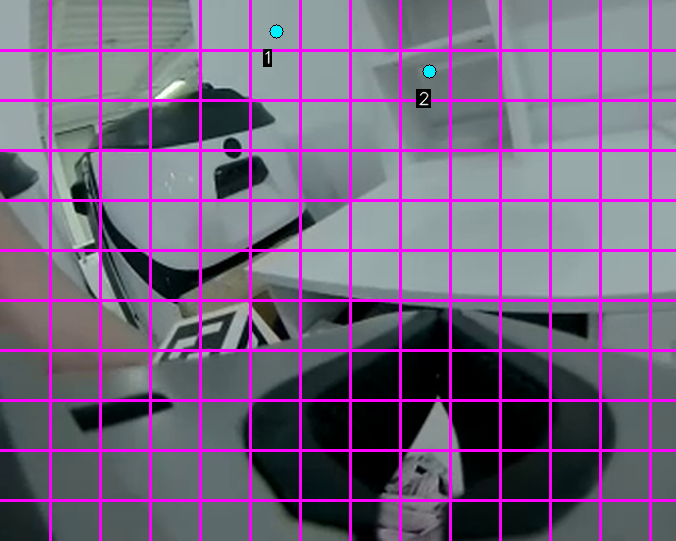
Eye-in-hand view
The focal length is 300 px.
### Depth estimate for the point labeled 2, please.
646 millimeters.

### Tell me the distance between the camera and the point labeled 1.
913 millimeters.

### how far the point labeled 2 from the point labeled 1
657 millimeters.

